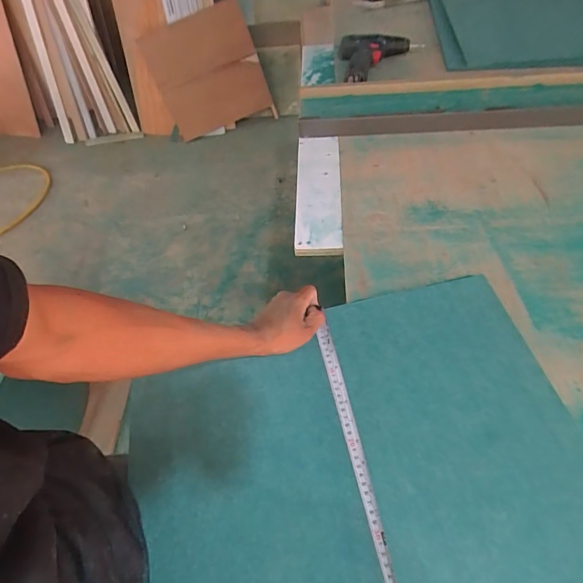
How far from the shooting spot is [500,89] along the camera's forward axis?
825 mm

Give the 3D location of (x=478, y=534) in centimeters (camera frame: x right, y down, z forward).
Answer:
(19.8, 25.7, 43.2)

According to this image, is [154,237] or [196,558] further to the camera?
[154,237]

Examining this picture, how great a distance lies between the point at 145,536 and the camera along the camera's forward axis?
470 mm

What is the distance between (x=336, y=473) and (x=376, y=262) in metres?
0.33

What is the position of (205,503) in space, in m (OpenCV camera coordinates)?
(-0.101, 0.251, 0.484)

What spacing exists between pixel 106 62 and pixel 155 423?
2.58 m

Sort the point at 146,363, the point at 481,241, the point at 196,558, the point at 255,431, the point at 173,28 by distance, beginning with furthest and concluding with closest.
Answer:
the point at 173,28, the point at 481,241, the point at 255,431, the point at 196,558, the point at 146,363

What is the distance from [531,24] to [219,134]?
60.67 inches

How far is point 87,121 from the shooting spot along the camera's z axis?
8.089 ft

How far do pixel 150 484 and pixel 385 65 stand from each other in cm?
94.8

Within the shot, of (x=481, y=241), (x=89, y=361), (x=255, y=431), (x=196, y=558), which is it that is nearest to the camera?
(x=89, y=361)

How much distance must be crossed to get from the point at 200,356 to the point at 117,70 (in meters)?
2.42

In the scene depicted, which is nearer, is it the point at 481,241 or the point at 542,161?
the point at 481,241

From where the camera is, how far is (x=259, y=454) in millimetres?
507

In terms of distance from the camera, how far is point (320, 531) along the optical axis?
0.45 m

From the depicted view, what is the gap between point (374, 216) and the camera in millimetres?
716

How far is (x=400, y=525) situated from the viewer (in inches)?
17.67

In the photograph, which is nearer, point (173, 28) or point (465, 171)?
point (465, 171)

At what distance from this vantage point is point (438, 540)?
43.6cm

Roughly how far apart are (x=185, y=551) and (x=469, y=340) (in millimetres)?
435

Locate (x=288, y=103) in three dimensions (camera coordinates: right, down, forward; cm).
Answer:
(-1.7, -93.5, 202.7)

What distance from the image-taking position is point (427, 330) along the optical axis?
22.53 inches
